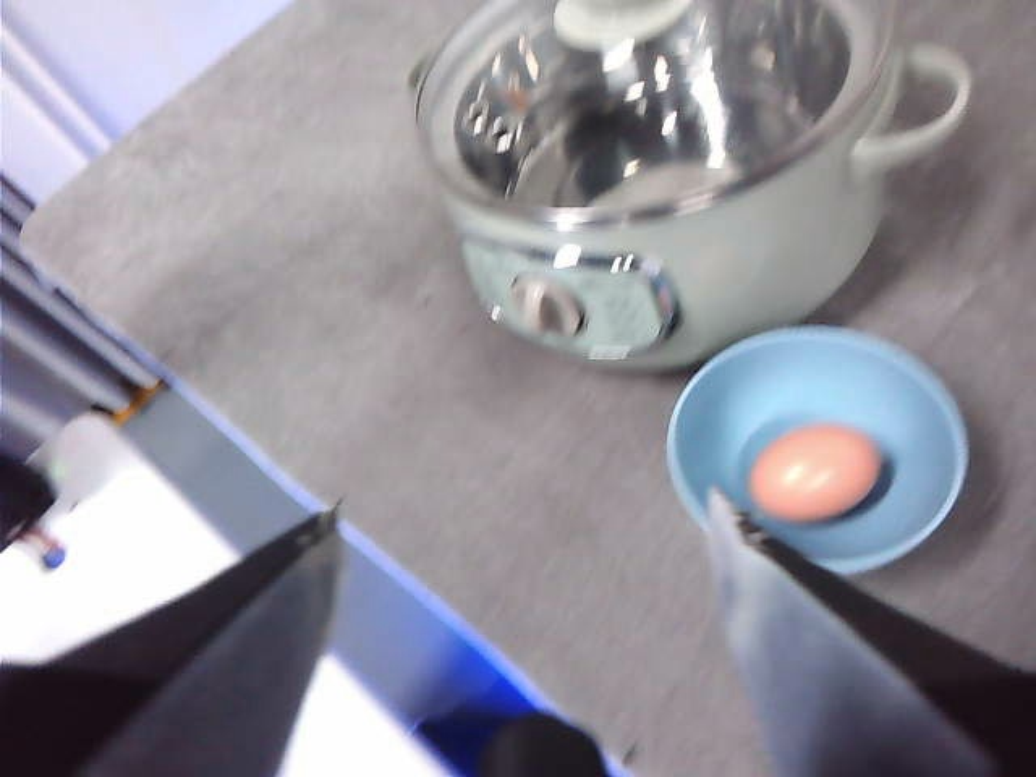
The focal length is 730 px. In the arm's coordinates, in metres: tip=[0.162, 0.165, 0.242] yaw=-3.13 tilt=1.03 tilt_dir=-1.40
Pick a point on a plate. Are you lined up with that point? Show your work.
Plate: pixel (907, 407)
Going straight down, the gripper lands at: (660, 761)
Gap right in the image ≈ 0.130 m
Gap up in the image ≈ 0.137 m
Image right, in the arm's axes = (cos(yaw), sin(yaw)) = (cos(-3.13), sin(-3.13)) = (-1.000, -0.012)
Image up, in the arm's axes = (-sin(yaw), cos(yaw)) = (0.012, -1.000)
Move = gap right × image right + gap up × image up = 0.130 × (-1.000, -0.012) + 0.137 × (0.012, -1.000) = (-0.128, -0.139) m
Target = tip + move = (0.162, 0.165) + (-0.128, -0.139) = (0.034, 0.026) m
Distance to move = √((-0.128)² + (-0.139)²) = 0.189 m
Lined up (within 0.02 m)? 0.189 ≥ 0.02, so no
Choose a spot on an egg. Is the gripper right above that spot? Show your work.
Egg: pixel (815, 475)
Going straight down, the gripper lands at: (660, 761)
Gap right in the image ≈ 0.083 m
Gap up in the image ≈ 0.107 m
Image right, in the arm's axes = (cos(yaw), sin(yaw)) = (cos(-3.13), sin(-3.13)) = (-1.000, -0.012)
Image up, in the arm's axes = (-sin(yaw), cos(yaw)) = (0.012, -1.000)
Move = gap right × image right + gap up × image up = 0.083 × (-1.000, -0.012) + 0.107 × (0.012, -1.000) = (-0.082, -0.108) m
Target = tip + move = (0.162, 0.165) + (-0.082, -0.108) = (0.080, 0.057) m
Distance to move = √((-0.082)² + (-0.108)²) = 0.136 m
Lined up (within 0.02 m)? 0.136 ≥ 0.02, so no
